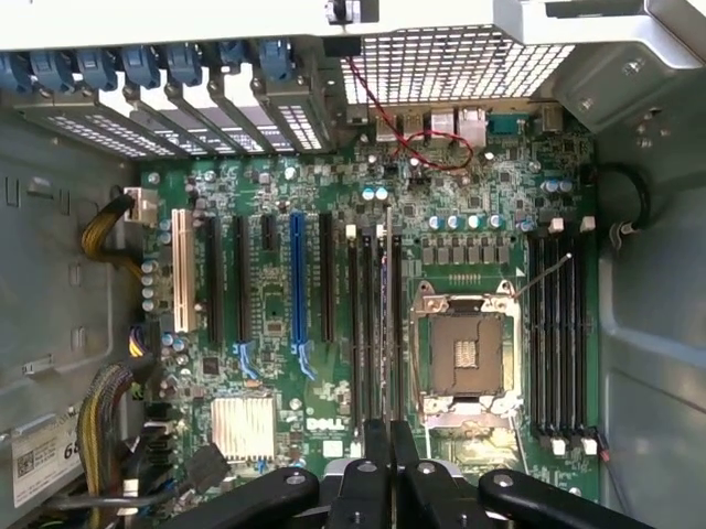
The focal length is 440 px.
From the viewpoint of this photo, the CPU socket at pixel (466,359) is thirty centimetres away.
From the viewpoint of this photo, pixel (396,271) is thirty centimetres away.
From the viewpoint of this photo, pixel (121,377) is twenty-four centimetres away.
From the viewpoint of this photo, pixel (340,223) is thirty-one centimetres away.
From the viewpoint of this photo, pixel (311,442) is thirty-one centimetres away.
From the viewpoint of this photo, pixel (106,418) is twenty-four centimetres away.
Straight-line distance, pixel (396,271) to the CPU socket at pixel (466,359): eight centimetres.
